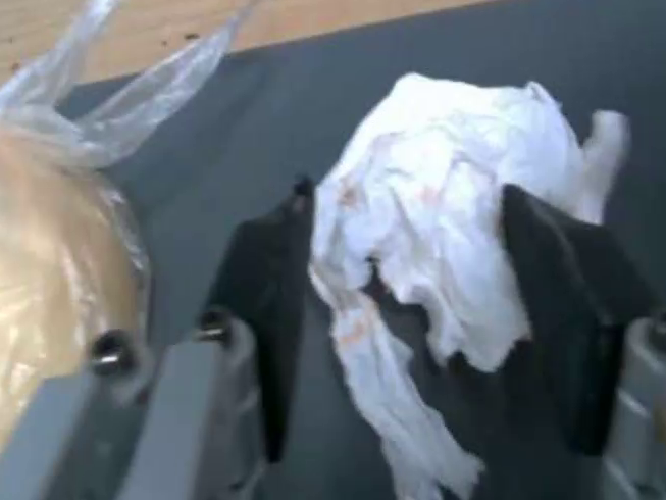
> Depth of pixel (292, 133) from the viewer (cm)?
Around 17.5 centimetres.
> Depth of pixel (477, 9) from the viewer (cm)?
Around 18.4 centimetres.
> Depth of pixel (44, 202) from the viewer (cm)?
Around 12.7 centimetres.
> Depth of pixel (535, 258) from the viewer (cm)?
Around 10.5 centimetres.
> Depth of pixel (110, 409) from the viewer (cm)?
Around 7.8 centimetres.
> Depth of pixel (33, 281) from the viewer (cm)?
Around 11.8 centimetres.
